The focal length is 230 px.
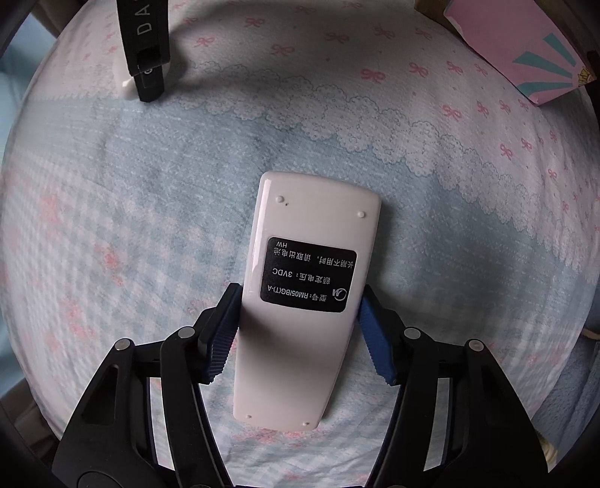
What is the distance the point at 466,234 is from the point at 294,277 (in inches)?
4.20

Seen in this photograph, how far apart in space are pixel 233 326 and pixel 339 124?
113 mm

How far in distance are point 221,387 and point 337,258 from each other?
0.372 ft

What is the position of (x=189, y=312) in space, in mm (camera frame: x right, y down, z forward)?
(-64, 47, 117)

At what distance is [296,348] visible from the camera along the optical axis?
0.098m

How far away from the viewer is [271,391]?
0.327ft

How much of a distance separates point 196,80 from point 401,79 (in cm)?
12.7

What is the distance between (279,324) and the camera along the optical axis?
0.318 ft

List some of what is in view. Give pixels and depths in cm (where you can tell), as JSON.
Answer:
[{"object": "pink box", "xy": [525, 49]}, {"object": "case", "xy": [126, 85], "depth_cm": 9.4}, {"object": "white remote", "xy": [315, 218], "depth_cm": 9.5}]

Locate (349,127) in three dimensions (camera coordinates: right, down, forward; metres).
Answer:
(0.026, -0.055, 0.113)

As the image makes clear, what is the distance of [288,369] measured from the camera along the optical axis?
0.099m

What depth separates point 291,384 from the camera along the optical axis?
0.100 meters

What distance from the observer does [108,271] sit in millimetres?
115

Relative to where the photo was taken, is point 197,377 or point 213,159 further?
point 213,159

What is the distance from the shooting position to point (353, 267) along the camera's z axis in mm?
96

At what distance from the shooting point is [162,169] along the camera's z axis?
0.113m

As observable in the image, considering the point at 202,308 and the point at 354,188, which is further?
the point at 202,308
